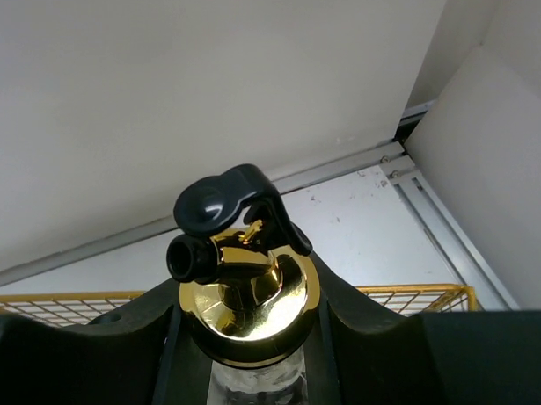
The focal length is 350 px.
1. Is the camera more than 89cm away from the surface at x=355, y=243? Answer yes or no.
no
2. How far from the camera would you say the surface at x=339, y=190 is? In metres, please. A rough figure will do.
0.48
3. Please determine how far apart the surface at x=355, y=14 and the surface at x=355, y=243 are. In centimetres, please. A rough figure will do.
26
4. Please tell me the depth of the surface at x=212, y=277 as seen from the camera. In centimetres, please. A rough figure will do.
8
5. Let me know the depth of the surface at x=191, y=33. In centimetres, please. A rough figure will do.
29
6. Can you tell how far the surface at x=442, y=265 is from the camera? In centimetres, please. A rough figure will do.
42
